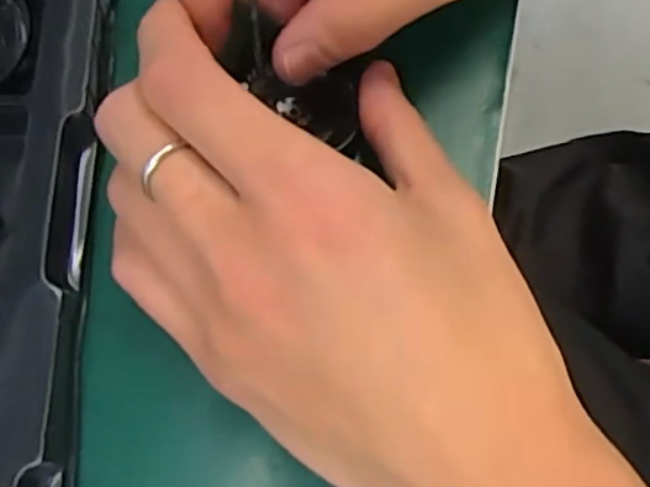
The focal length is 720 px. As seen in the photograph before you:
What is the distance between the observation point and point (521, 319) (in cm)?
18.4

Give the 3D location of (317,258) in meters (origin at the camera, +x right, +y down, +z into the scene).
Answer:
(-0.001, 0.003, 0.157)

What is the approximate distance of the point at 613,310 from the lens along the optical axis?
0.371 meters

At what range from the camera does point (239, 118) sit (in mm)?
164

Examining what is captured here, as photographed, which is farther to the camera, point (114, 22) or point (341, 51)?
point (114, 22)

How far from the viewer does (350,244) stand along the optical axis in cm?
15.7

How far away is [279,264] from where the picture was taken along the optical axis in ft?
0.524

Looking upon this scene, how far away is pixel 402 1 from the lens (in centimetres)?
19.7

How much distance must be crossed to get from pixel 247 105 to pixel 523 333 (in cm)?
8.9

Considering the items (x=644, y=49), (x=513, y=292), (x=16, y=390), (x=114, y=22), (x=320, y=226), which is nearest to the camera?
(x=320, y=226)

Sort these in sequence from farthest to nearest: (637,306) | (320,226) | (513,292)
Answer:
(637,306)
(513,292)
(320,226)

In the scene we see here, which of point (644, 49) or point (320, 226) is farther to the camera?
point (644, 49)

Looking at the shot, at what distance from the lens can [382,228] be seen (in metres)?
0.159

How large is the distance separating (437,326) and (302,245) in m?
0.036

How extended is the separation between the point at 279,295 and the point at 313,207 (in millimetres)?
21

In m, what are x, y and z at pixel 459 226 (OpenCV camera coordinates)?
(0.036, -0.005, 0.193)

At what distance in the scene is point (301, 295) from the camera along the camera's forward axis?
16.0 centimetres

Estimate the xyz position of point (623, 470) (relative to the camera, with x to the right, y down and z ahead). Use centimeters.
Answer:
(7.2, 5.5, 17.3)

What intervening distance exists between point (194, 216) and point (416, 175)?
66 millimetres

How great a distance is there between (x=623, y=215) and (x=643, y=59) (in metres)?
0.859

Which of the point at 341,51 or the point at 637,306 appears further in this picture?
the point at 637,306

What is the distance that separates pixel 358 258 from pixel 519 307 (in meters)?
0.053

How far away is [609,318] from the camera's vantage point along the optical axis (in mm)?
369
